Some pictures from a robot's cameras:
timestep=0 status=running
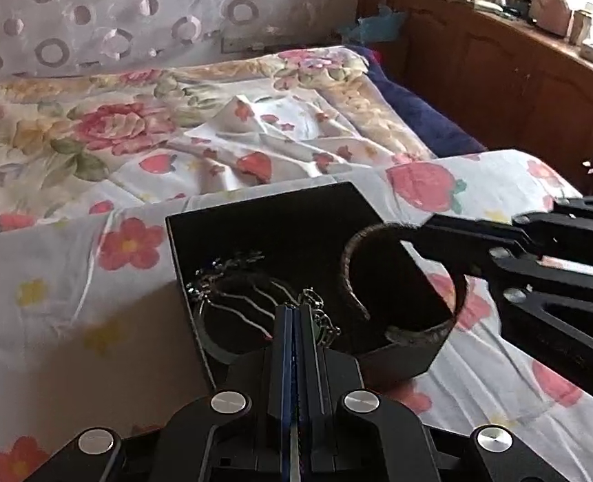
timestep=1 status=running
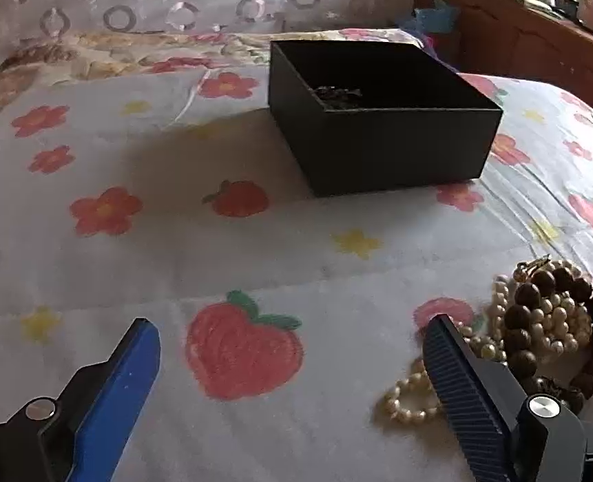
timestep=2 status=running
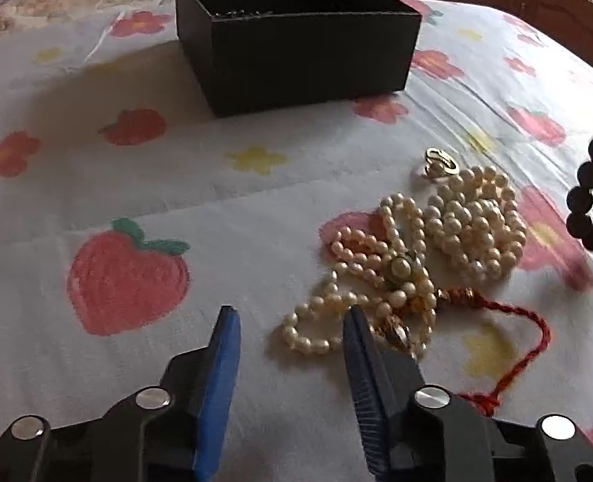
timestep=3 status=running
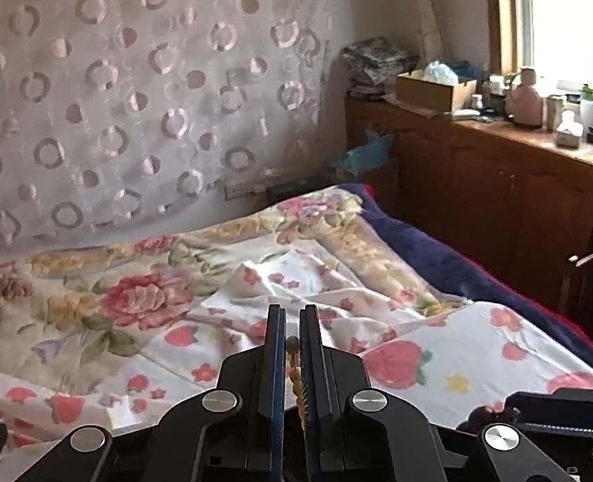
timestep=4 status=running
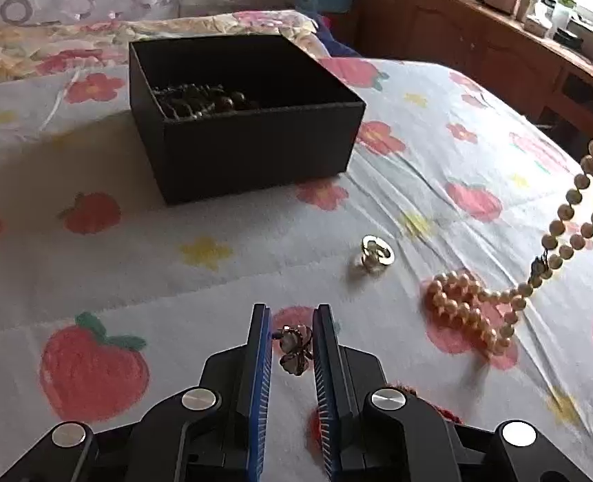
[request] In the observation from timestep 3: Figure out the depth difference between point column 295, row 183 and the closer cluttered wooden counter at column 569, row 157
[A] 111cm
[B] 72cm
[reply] A
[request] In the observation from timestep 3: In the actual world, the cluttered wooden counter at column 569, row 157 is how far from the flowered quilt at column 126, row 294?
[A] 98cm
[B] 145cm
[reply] B
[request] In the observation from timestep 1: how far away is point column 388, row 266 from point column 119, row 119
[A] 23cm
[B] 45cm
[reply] A
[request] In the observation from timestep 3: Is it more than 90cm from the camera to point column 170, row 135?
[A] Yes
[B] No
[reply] A
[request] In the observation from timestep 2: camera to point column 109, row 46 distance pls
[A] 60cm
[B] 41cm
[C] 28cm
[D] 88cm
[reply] C
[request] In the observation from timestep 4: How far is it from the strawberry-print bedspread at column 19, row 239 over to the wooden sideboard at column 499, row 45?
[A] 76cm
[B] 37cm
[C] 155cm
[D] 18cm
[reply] C
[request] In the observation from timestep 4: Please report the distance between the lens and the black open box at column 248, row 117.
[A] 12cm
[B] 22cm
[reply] B
